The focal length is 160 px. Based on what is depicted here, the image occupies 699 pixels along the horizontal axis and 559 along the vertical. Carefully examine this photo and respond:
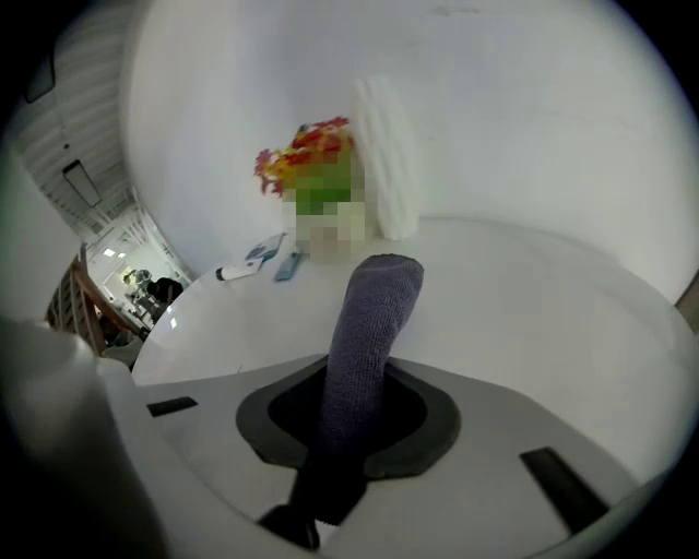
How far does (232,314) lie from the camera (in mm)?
241

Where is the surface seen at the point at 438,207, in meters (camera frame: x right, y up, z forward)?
(0.143, 0.110, 0.242)

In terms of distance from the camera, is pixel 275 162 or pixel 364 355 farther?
pixel 275 162

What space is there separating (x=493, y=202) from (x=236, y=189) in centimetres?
60.7

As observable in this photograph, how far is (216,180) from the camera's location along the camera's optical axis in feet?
1.33

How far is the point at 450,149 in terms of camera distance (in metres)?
0.18

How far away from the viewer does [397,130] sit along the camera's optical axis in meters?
0.14

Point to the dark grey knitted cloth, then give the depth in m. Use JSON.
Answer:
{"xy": [365, 328], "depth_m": 0.086}

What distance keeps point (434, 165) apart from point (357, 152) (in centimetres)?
12.0

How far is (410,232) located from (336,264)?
0.382 ft

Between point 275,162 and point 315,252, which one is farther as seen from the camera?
point 315,252

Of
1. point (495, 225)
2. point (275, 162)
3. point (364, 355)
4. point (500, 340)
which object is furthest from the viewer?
point (495, 225)

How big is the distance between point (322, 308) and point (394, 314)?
114 millimetres

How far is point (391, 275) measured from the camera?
0.11 meters

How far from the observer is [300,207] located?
22.7cm

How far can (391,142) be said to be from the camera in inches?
5.81

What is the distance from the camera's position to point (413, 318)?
14.5 centimetres

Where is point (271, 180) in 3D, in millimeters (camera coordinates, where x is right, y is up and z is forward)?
(-95, 113, 171)
